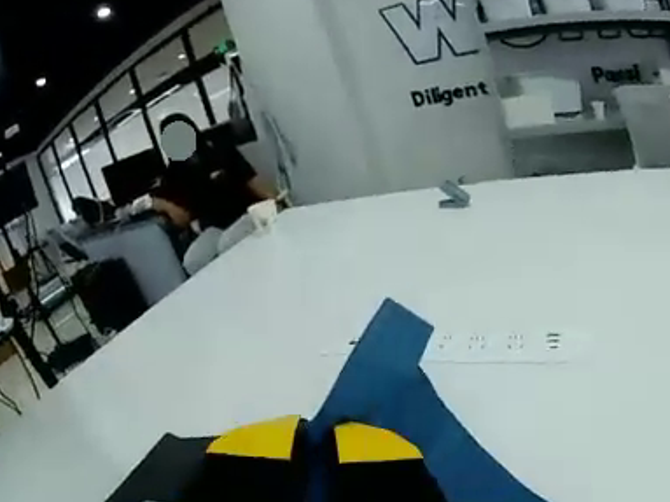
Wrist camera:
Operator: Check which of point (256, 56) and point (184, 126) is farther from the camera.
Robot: Point (256, 56) is further.
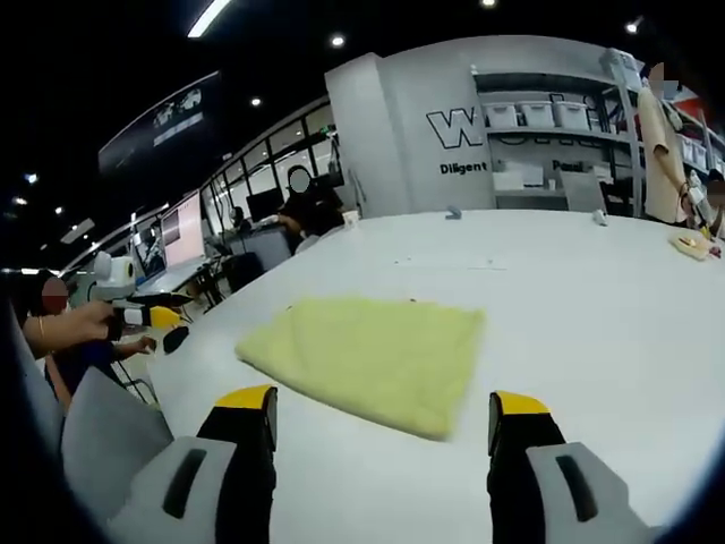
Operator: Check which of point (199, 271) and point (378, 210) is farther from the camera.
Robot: Point (378, 210) is further.
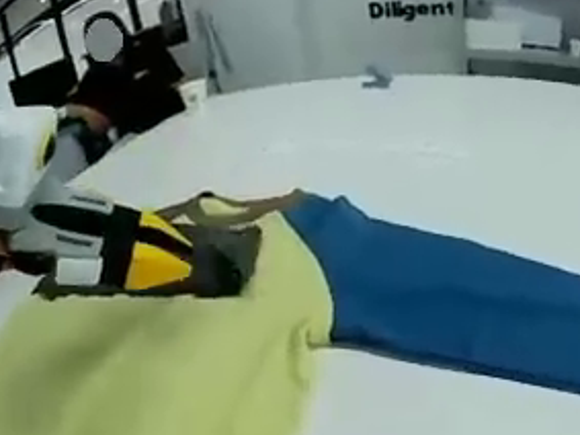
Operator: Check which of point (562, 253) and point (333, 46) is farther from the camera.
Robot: Point (333, 46) is further.
